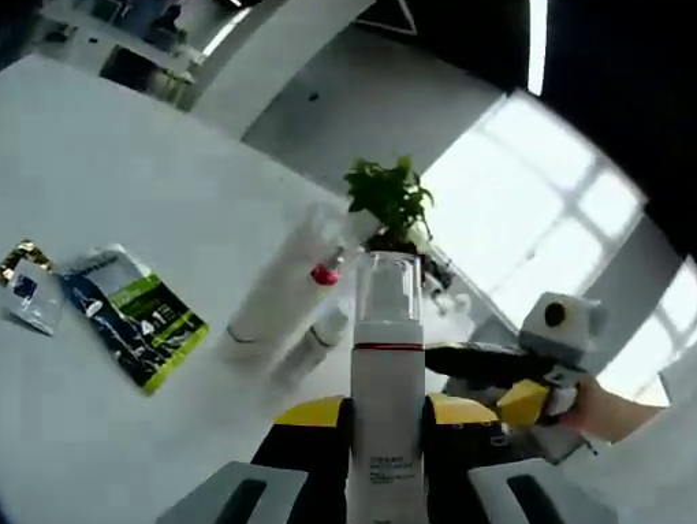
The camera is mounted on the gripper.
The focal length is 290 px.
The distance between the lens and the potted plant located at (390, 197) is 996 millimeters.
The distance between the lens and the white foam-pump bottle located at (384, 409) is 97 millimeters.
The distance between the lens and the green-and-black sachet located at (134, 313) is 219 millimeters.
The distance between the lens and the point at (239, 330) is 260 millimeters.
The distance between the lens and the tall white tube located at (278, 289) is 248 millimeters.
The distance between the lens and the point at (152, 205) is 362 millimeters.
